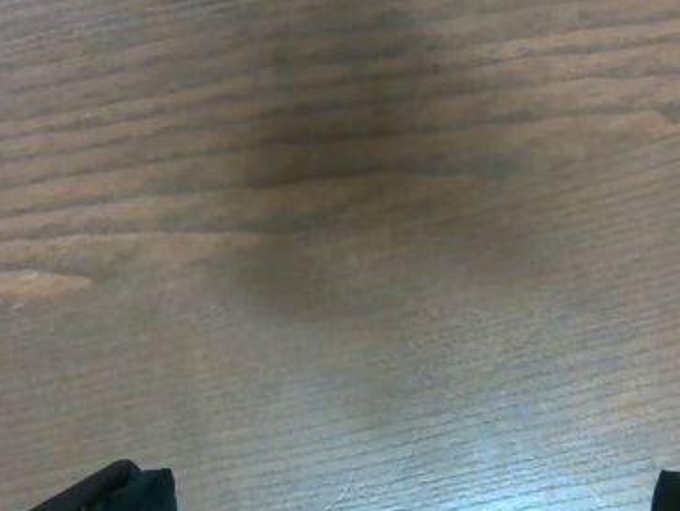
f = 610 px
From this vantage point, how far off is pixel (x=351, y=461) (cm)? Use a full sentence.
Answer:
The range from the camera to pixel (x=351, y=461) is 23.4 cm.
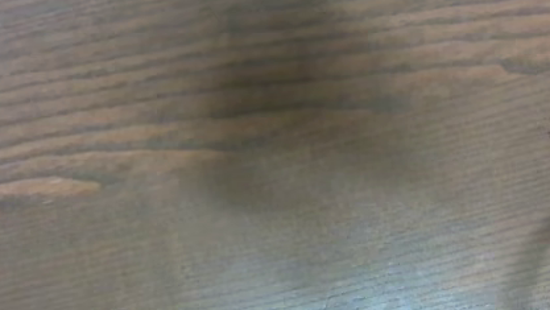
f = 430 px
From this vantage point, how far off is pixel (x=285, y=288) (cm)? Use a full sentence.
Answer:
The range from the camera to pixel (x=285, y=288) is 23.4 cm.
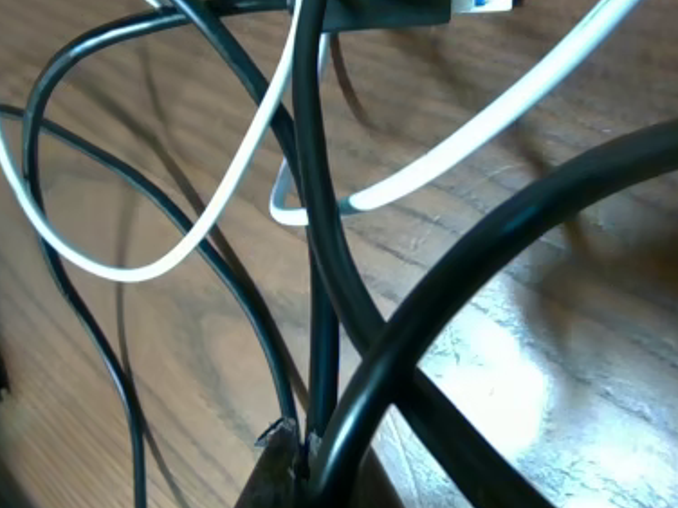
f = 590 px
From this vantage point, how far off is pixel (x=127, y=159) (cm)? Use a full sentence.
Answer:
The range from the camera to pixel (x=127, y=159) is 20.1 cm.
